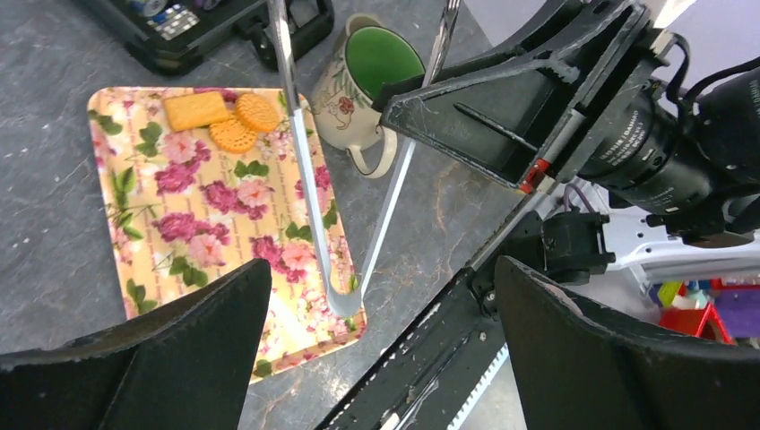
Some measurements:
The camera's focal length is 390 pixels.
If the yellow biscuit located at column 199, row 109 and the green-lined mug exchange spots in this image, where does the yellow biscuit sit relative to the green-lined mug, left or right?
right
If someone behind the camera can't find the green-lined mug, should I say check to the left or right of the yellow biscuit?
right
